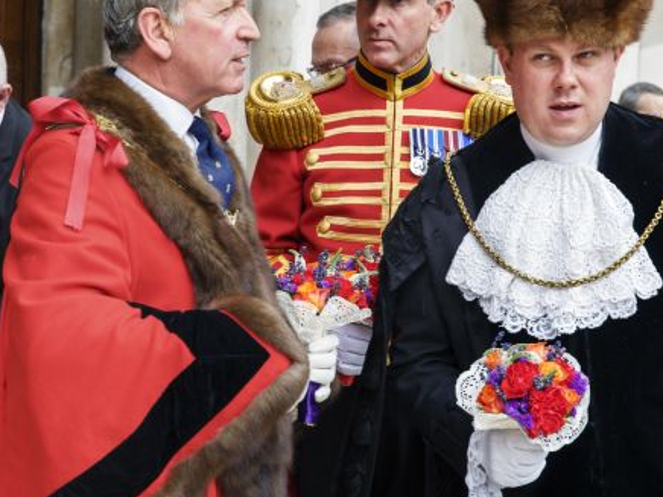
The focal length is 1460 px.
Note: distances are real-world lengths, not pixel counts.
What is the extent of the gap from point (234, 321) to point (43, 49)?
3223 millimetres

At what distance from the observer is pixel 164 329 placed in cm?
254

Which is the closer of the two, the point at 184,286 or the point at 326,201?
the point at 184,286

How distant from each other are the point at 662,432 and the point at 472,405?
46cm

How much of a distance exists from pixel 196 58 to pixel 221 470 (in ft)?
2.59

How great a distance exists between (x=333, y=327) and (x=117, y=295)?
865 millimetres

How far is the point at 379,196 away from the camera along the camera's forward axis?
155 inches

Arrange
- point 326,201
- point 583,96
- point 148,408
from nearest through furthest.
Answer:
1. point 148,408
2. point 583,96
3. point 326,201

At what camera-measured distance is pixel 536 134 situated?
308cm

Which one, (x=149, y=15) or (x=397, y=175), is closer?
(x=149, y=15)

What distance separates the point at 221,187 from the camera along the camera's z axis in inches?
120

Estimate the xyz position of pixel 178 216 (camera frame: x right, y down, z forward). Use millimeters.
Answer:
(-283, -59, 2702)

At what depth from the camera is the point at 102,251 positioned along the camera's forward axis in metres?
2.57

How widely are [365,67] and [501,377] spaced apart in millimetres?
1579

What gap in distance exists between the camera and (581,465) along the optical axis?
2991mm

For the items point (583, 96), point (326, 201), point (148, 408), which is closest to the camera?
point (148, 408)

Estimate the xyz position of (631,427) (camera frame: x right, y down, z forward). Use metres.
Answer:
(0.61, 0.37, 2.98)

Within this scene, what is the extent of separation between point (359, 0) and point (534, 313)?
49.4 inches

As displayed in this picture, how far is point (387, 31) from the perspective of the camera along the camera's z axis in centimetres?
391

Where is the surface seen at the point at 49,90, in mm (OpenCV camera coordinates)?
(-1079, -605, 5570)

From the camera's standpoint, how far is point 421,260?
310 centimetres

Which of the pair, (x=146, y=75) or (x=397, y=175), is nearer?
(x=146, y=75)

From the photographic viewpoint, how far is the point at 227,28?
2827mm
